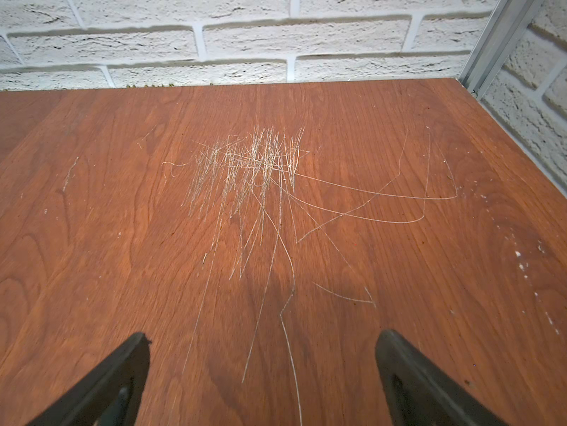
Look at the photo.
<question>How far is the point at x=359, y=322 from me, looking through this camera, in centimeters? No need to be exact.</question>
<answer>17</answer>
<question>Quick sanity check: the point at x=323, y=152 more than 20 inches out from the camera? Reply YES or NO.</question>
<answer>NO</answer>
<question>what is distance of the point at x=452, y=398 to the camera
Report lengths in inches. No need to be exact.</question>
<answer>3</answer>
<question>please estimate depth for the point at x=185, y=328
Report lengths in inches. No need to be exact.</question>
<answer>6</answer>
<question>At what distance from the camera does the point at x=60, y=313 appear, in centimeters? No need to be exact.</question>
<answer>17</answer>
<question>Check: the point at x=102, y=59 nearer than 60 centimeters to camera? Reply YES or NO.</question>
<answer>YES</answer>
